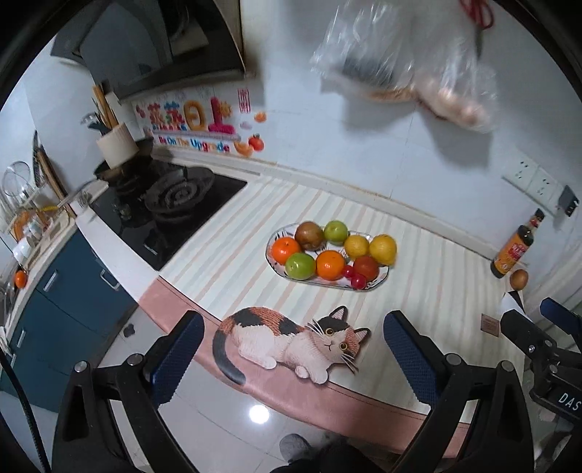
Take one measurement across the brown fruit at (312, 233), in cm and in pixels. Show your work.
Real size: about 6.0 cm
Edges: (299, 244), (321, 227)
Size in pixels = sqrt((321 - 299)^2 + (244 - 227)^2) = 28 px
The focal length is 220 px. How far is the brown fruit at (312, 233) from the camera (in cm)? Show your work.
Depth = focal length * real size / size in pixels = 220 * 6.0 / 28 = 47.1 cm
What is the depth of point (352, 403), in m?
0.312
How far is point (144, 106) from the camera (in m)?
0.736
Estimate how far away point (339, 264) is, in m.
0.439
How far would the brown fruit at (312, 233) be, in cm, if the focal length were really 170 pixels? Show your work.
Depth = focal length * real size / size in pixels = 170 * 6.0 / 28 = 36.4 cm
